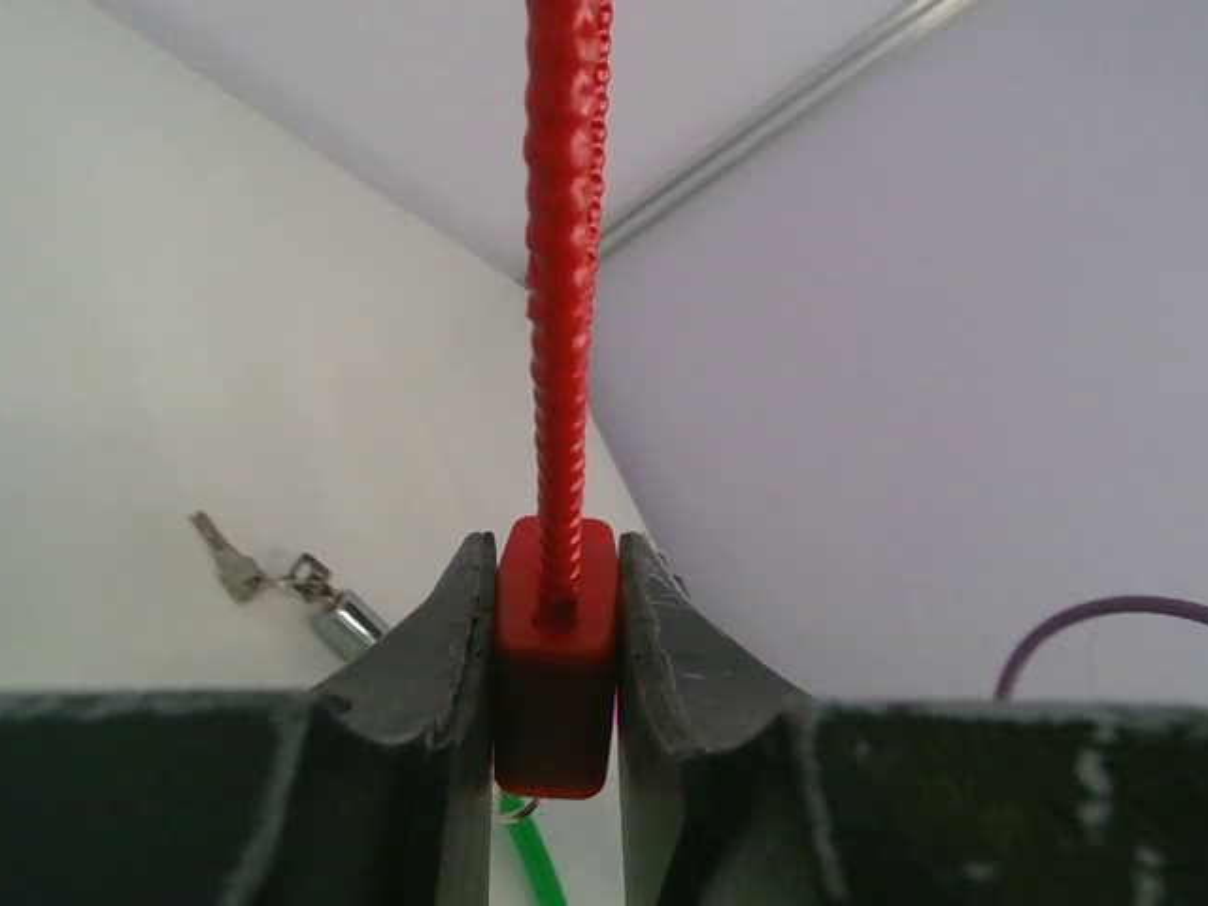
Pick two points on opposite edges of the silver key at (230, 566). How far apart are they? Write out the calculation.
Physical size ≈ 3.2 cm
Endpoints: (200, 536), (257, 593)
Apparent size = √((257 − 200)² + (593 − 536)²) = 81 px
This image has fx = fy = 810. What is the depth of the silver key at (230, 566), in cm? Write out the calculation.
Distance = focal length × physical size / apparent size = 810 × 3.2 / 81 = 32.0 cm
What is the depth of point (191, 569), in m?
0.305
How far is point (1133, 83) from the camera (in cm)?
71.7
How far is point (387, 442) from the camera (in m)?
0.480
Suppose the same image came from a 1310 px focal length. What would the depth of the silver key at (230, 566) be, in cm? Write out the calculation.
Distance = focal length × physical size / apparent size = 1310 × 3.2 / 81 = 51.8 cm
